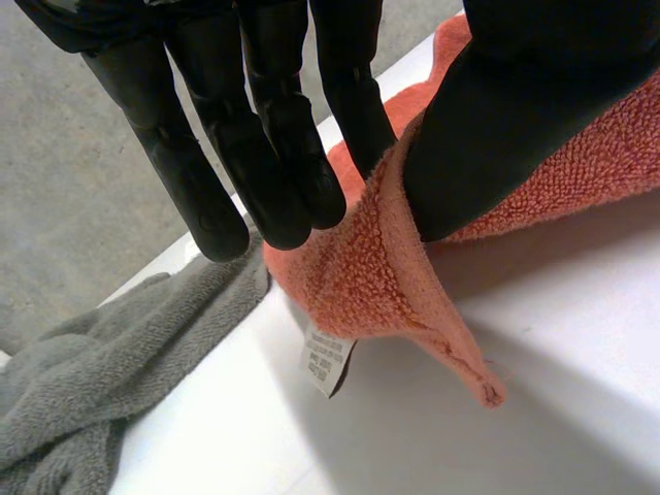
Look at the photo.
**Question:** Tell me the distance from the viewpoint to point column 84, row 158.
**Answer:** 565 millimetres

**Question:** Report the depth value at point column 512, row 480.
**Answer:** 116 millimetres

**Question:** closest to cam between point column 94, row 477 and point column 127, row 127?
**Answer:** point column 94, row 477

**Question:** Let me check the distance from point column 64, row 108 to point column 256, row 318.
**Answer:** 473 millimetres

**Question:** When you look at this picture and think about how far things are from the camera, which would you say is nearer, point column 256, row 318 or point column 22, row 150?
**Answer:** point column 256, row 318

